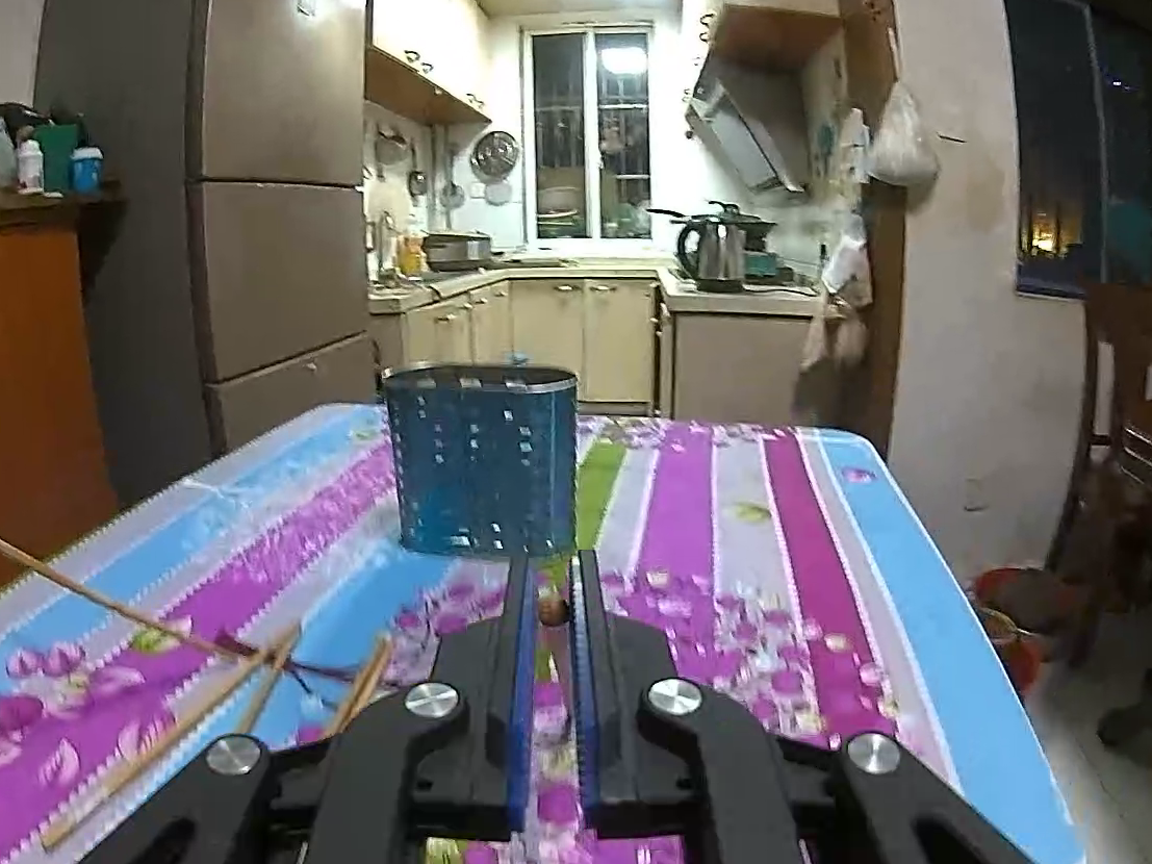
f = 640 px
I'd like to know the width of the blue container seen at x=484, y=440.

14.1 cm

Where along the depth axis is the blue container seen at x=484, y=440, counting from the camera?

46.9 cm

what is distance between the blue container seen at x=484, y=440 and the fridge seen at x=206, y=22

94.3 cm

